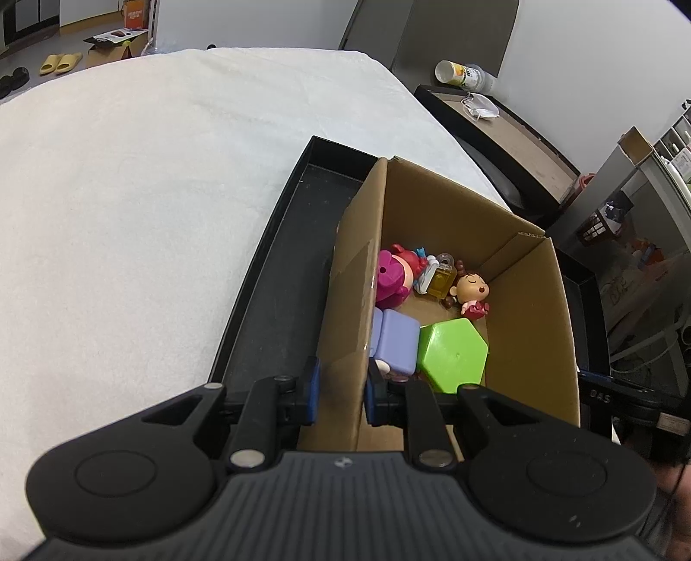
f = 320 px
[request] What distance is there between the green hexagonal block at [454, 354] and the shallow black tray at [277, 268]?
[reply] 14.1 cm
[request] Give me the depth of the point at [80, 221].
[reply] 20.1 cm
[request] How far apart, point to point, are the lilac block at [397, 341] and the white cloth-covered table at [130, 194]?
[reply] 25.2 cm
